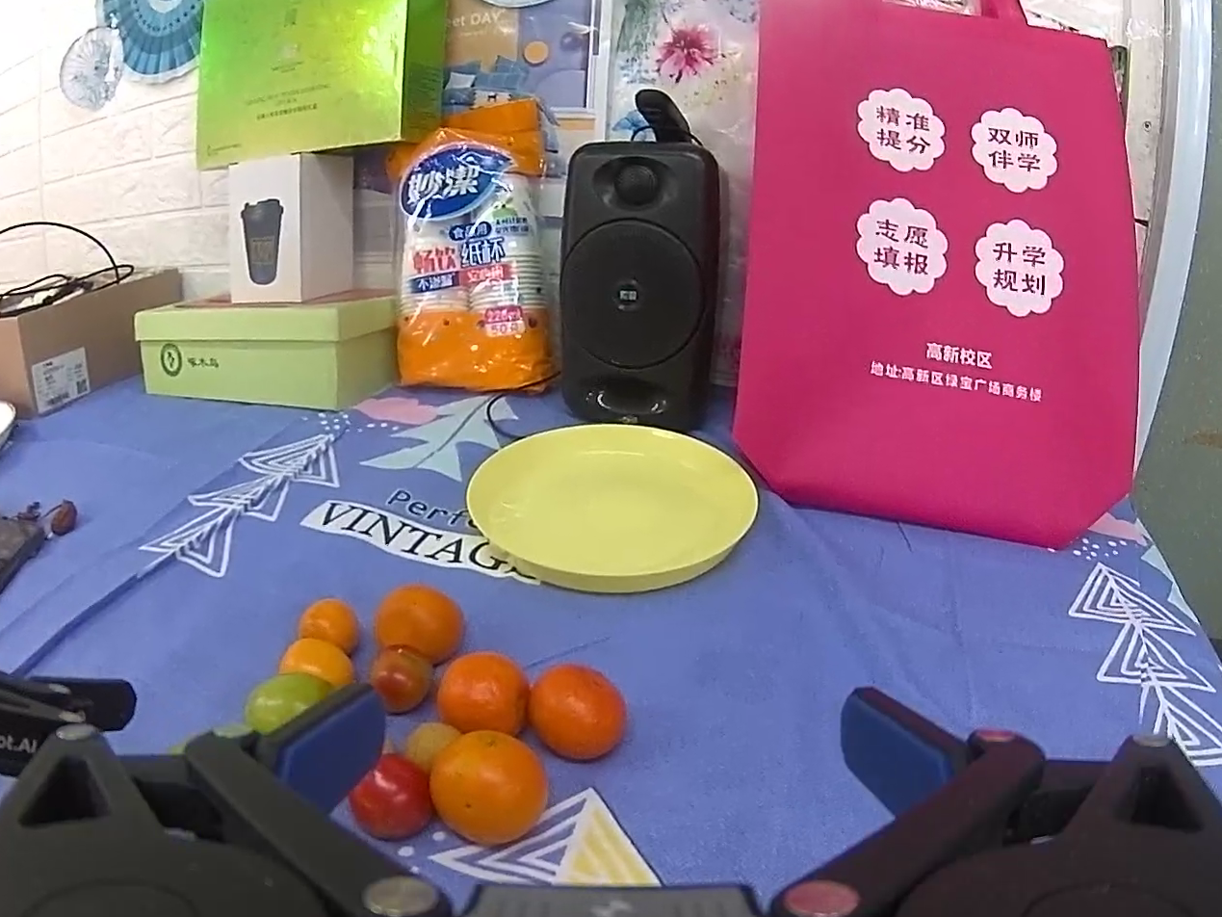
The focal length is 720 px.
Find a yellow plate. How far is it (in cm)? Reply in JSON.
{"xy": [593, 509], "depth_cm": 47.4}
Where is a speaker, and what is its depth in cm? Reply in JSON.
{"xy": [641, 204], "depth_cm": 51.9}
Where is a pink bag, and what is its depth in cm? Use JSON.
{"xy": [947, 239], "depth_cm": 44.4}
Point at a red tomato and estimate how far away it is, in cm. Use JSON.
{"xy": [390, 799], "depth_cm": 23.5}
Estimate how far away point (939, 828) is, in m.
0.065
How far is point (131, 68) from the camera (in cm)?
65.3
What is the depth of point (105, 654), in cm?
31.6
